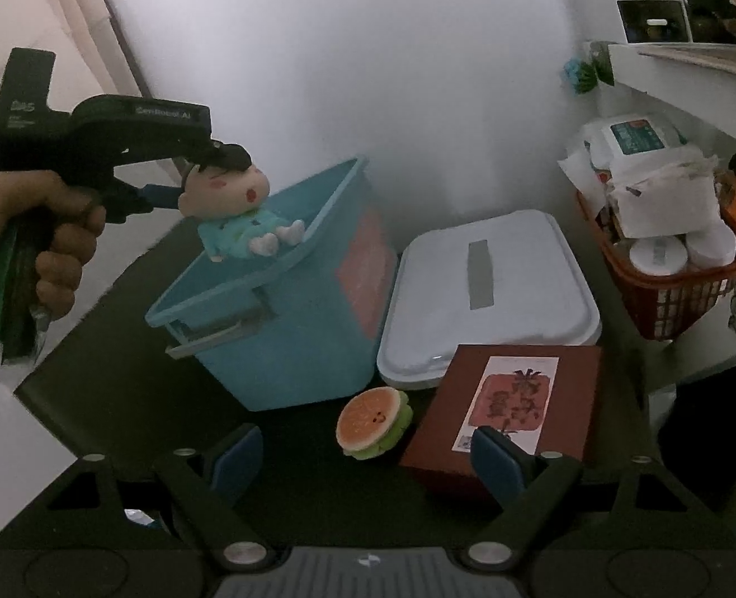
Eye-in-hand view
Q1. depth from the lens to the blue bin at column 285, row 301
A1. About 0.309 m.

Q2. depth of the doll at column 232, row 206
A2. About 0.279 m.

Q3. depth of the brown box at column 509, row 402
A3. About 0.233 m.

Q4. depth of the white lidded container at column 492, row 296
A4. About 0.371 m.

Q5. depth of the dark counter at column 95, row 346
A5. About 0.355 m.

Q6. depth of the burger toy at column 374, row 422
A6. About 0.288 m.

